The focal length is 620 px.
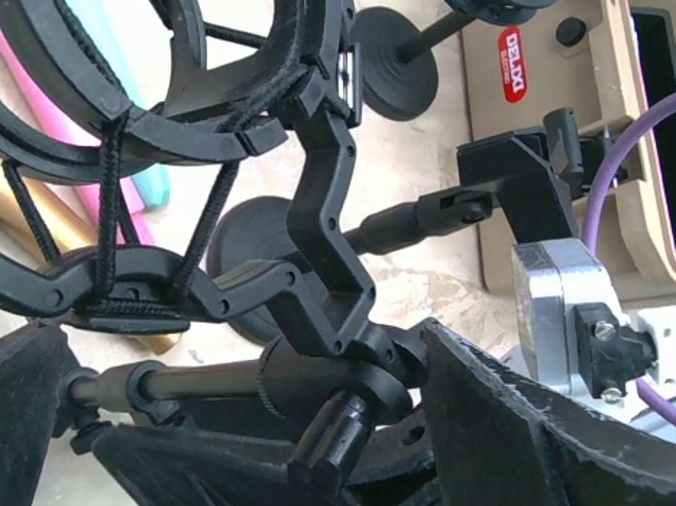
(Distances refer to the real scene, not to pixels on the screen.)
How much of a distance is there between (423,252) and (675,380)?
15.12 inches

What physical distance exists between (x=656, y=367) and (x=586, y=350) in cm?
1.7

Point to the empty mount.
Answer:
(31,20)

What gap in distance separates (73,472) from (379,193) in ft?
1.061

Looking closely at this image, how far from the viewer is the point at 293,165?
0.486 metres

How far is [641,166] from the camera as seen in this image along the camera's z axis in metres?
0.464

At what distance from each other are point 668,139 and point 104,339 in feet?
1.909

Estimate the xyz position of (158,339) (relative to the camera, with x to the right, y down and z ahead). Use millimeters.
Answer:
(-110, 52, 371)

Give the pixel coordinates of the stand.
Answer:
(319, 210)

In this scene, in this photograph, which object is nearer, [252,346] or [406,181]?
[252,346]

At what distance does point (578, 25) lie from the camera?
20.69 inches

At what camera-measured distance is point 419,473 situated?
0.210 metres

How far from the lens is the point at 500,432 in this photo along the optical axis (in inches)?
3.88

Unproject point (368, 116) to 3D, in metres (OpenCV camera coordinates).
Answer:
(0.025, -0.121, 0.551)

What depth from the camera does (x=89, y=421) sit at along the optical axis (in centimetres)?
31.6

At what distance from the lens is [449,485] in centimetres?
12.4

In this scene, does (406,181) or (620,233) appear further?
(406,181)

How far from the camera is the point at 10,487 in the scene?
0.363 ft

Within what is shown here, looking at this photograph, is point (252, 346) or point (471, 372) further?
point (252, 346)
